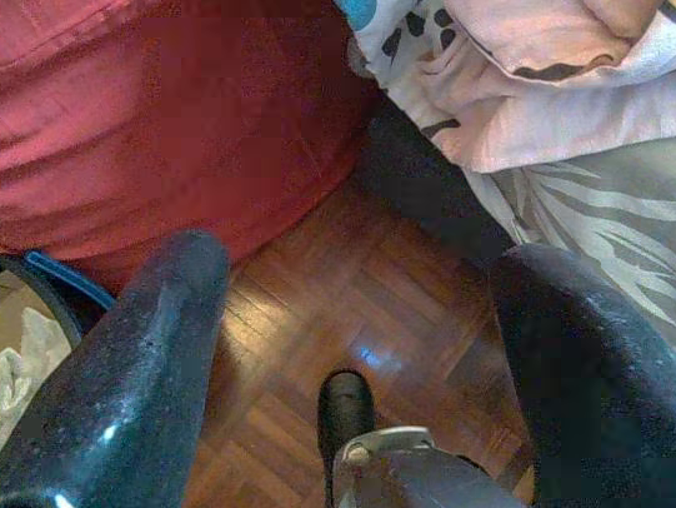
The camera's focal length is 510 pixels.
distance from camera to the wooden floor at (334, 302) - 0.668 meters
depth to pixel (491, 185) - 0.424 meters
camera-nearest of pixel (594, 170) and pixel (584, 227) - pixel (594, 170)
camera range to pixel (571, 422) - 0.074 meters
